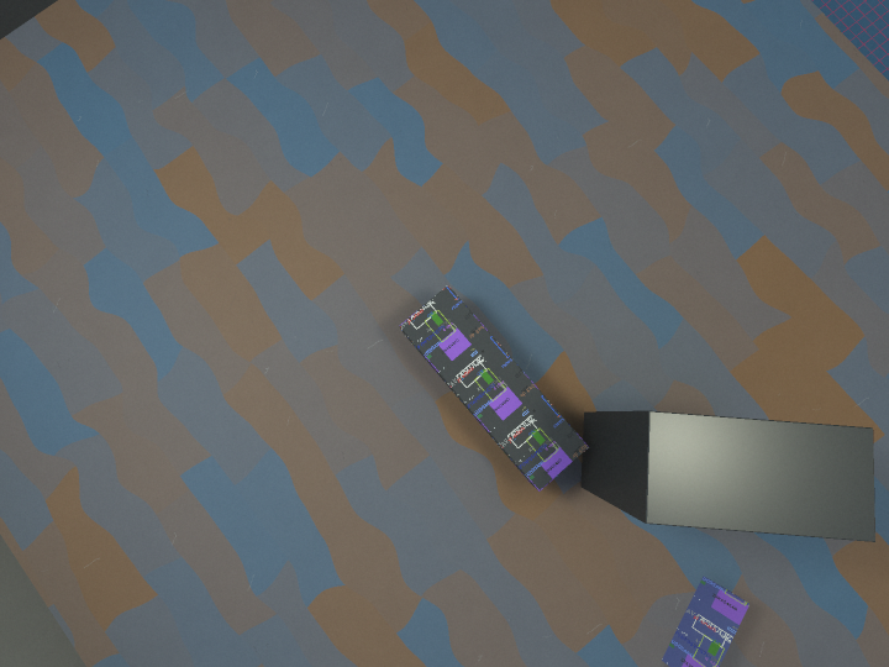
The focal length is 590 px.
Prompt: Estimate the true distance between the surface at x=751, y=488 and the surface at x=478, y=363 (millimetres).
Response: 273 mm

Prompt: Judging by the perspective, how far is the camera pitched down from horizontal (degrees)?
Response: 82 deg

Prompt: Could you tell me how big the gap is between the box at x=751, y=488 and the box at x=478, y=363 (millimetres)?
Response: 8 mm

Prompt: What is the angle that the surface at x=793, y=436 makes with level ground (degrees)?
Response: 0 deg

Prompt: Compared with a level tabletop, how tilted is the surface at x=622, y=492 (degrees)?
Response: 90 deg

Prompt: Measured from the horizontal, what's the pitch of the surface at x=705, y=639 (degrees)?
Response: 50 deg

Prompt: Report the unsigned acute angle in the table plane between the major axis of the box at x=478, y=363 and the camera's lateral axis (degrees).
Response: 50 deg

